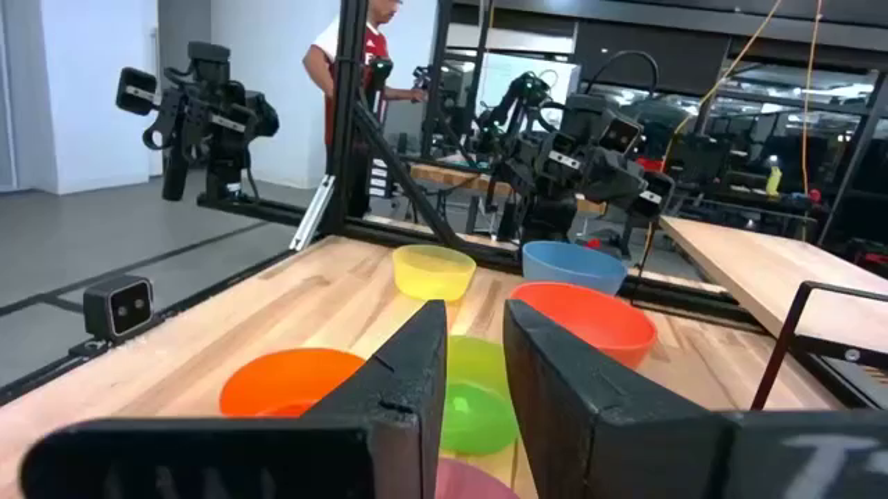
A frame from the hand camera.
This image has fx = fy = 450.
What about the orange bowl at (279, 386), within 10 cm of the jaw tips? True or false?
False.
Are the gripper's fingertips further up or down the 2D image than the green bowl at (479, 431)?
Up.
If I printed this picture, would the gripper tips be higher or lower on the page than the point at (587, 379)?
Higher.
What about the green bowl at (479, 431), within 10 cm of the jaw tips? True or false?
False.
